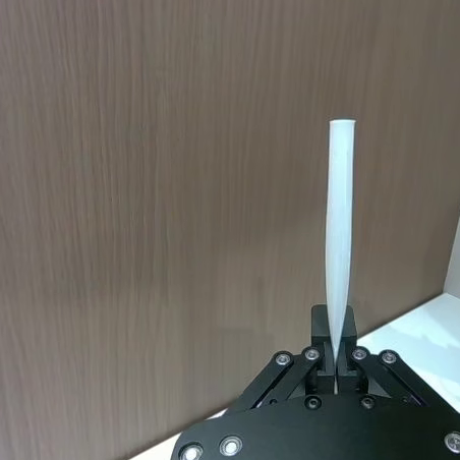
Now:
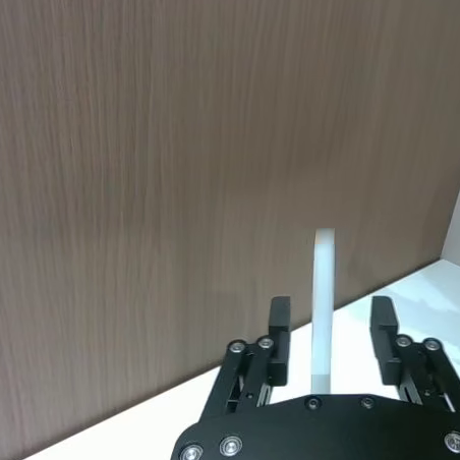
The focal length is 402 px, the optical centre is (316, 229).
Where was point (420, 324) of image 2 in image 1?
[421, 360]
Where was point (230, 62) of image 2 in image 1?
[227, 132]
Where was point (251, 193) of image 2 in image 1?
[251, 245]
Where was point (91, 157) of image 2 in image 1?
[104, 226]
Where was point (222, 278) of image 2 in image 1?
[226, 325]
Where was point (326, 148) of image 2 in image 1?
[321, 198]
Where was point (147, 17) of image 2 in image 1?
[152, 104]
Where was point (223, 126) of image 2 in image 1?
[223, 188]
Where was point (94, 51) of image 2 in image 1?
[107, 136]
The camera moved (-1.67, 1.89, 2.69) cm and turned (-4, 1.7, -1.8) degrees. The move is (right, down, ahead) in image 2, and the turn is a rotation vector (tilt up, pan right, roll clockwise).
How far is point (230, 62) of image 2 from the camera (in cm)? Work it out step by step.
Same point in image 1: (227, 132)
Lens distortion: small
With the camera's turn undone = (227, 132) rotated by (4, -1.7, 1.8) degrees = (216, 98)
Shift in y = 98 - 62 = 36 px
Pixels from centre = 98 - 229 = -131 px
Depth = (focal length × move down - pixels from centre × move ahead) / shift = (402 × 1.89 - (-131) × 2.69) / 36 = (759.78 - (-352.39)) / 36 = 1112.17 / 36 = 30.9 cm
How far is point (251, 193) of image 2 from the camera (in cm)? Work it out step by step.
Same point in image 1: (251, 245)
Lens distortion: small
With the camera's turn undone = (251, 245) rotated by (4, -1.7, 1.8) degrees = (239, 215)
Shift in y = 215 - 193 = 22 px
Pixels from centre = 215 - 229 = -14 px
Depth = (focal length × move down - pixels from centre × move ahead) / shift = (402 × 1.89 - (-14) × 2.69) / 22 = (759.78 - (-37.66)) / 22 = 797.44 / 22 = 36.2 cm
